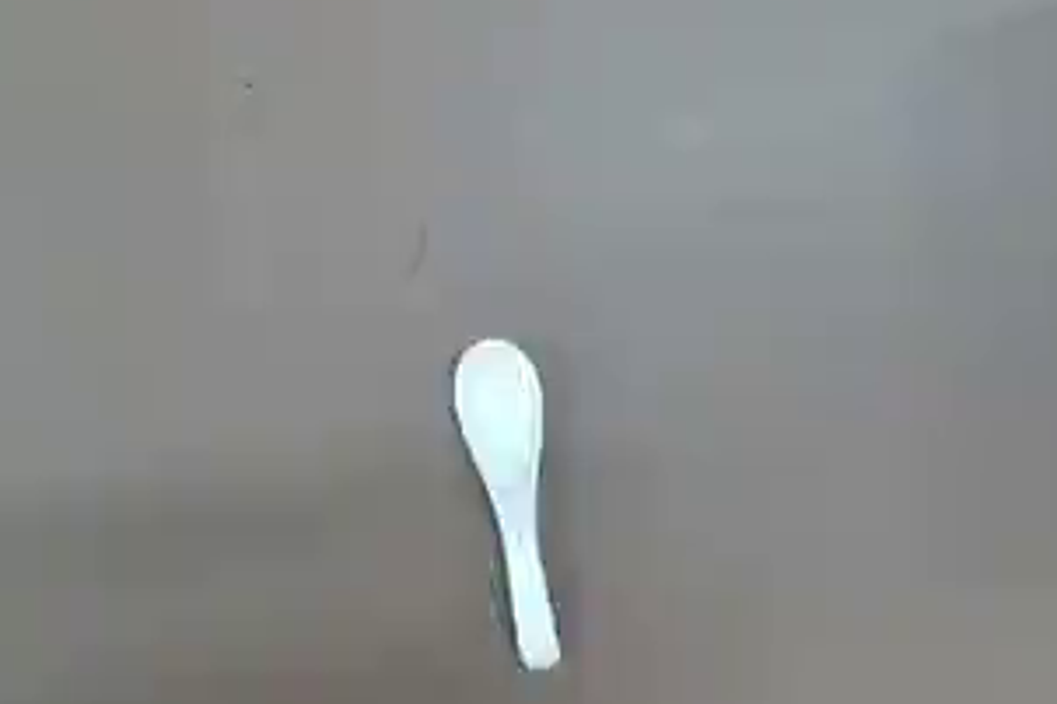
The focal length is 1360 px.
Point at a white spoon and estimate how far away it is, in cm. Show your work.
Location: (498, 387)
Edges: (494, 340), (515, 641)
Size in pixels = √((515 − 494)² + (641 − 340)²) = 302 px
Real size ≈ 13.3 cm
Distance = focal length × real size ÷ size in pixels = 1360 × 13.3 ÷ 302 = 59.9 cm
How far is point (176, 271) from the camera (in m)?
0.576
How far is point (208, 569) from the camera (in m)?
0.597
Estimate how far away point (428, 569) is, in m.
0.599
